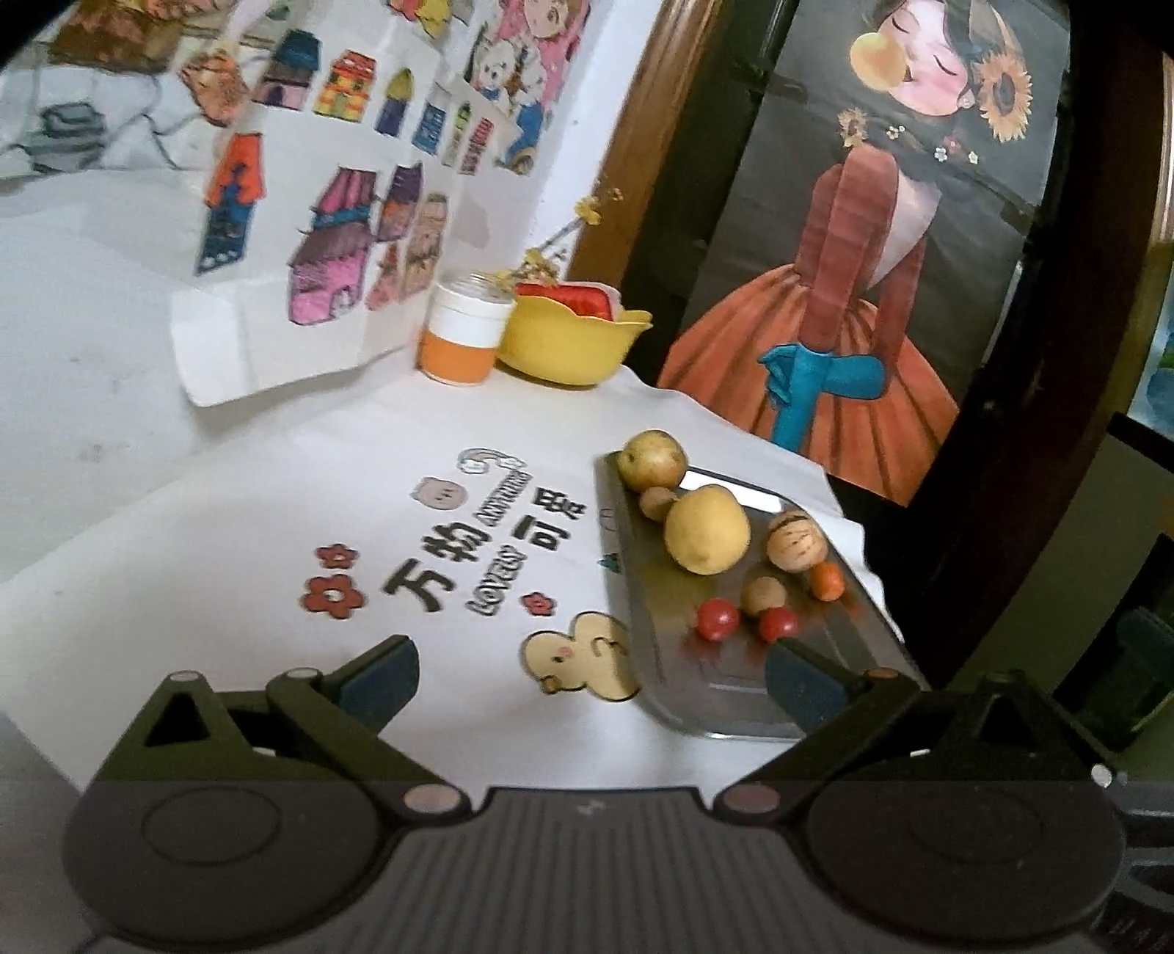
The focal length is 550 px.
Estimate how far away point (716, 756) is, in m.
0.226
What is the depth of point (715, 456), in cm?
59.5
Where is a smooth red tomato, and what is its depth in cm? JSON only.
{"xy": [719, 617], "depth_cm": 29.8}
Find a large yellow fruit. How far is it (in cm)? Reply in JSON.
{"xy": [706, 528], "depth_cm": 34.1}
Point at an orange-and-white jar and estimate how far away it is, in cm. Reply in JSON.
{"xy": [462, 332], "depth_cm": 49.7}
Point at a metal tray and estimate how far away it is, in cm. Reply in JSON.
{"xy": [703, 687], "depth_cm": 26.4}
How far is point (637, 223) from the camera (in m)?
0.681
